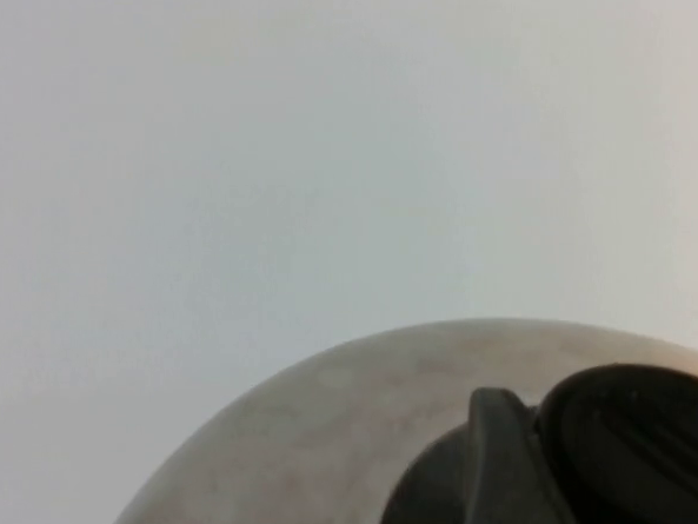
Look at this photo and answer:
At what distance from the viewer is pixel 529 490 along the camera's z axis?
8.1cm

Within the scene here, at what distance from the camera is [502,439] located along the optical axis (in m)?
0.093

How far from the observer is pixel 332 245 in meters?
0.373

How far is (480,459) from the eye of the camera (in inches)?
3.48

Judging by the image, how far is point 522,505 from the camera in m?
0.078

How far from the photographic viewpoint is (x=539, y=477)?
0.275ft
